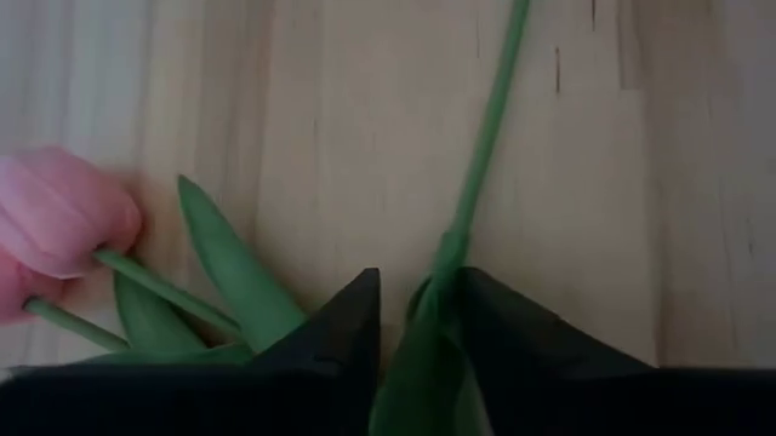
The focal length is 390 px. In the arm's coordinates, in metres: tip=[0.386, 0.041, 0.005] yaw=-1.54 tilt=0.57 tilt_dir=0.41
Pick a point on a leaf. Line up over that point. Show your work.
Leaf: pixel (423, 323)
Going straight down, the gripper lands at: (426, 290)
Gap right in the image ≈ 0.000 m
Gap up in the image ≈ -0.009 m
Image right, in the arm's axes = (cos(yaw), sin(yaw)) = (cos(-1.54), sin(-1.54)) = (0.031, -1.000)
Image up, in the arm's axes = (-sin(yaw), cos(yaw)) = (1.000, 0.031)
Move = gap right * image right + gap up * image up = 0.000 * (0.031, -1.000) + (-0.009) * (1.000, 0.031) = (-0.009, 0.000) m
New position = tip + move = (0.386, 0.041) + (-0.009, 0.000) = (0.377, 0.041) m
Distance to move = sqrt((-0.009)^2 + 0.000^2) = 0.009 m
Lined up before the move (within 0.02 m)? 0.009 < 0.02, so yes
